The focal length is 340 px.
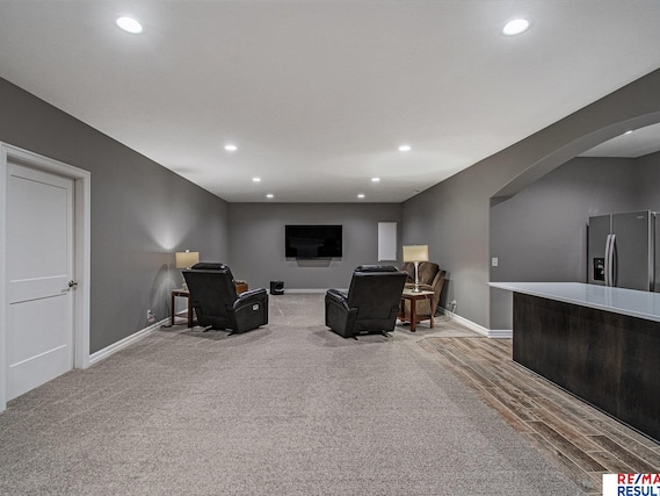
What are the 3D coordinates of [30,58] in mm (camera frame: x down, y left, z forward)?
(-1350, 2140, 2344)

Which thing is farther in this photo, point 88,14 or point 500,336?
point 500,336

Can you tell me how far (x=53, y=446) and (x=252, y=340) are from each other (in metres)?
2.73

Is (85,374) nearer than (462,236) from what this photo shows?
Yes

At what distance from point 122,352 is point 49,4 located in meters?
3.61

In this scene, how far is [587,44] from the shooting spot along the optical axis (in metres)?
2.32

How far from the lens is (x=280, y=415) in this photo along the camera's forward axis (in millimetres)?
2643

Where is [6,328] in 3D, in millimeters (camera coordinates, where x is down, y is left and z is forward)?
(661, 2672, 2697)

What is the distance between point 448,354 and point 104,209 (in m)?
4.49

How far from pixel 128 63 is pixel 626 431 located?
4.51 metres

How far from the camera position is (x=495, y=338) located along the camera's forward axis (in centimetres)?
511

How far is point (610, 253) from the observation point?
4.81 m

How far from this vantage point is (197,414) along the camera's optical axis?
104 inches

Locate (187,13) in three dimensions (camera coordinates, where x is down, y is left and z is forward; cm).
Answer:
(-135, 83, 193)

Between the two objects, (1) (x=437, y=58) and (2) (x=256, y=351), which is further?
(2) (x=256, y=351)

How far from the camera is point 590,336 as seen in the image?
118 inches

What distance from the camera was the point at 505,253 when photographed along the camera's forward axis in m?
5.22

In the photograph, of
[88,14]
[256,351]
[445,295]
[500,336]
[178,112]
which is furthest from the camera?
[445,295]

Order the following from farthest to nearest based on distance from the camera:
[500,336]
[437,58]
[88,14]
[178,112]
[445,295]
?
[445,295]
[500,336]
[178,112]
[437,58]
[88,14]

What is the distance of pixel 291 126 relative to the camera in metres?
3.73

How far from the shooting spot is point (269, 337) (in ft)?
16.3

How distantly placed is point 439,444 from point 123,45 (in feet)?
11.1

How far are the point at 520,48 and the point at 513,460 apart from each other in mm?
2653
